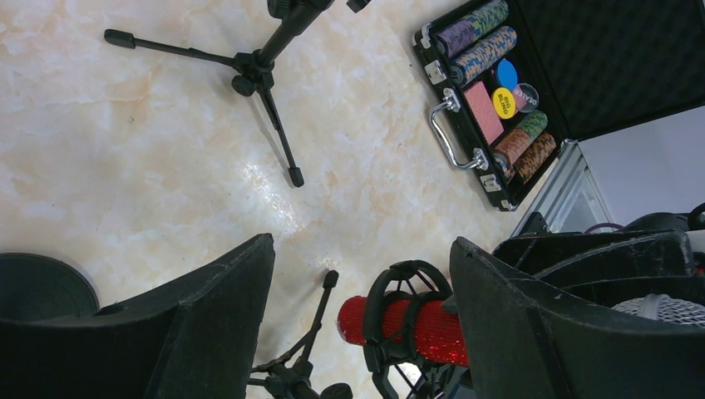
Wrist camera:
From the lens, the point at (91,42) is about 30.1 centimetres away.
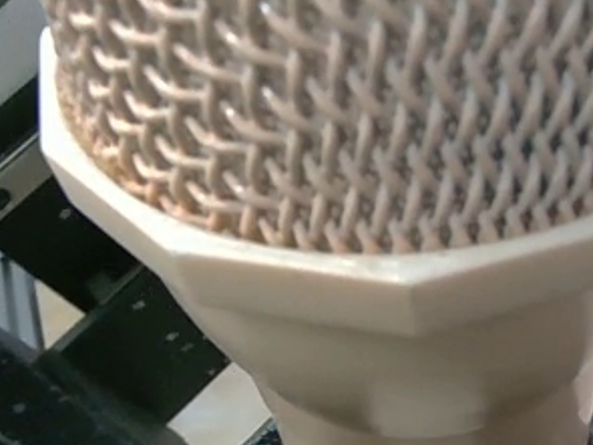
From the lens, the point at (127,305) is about 24.2 centimetres away.
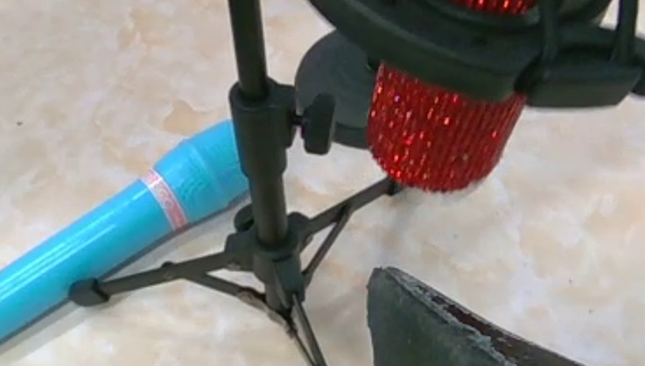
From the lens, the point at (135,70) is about 53.9 centimetres away.
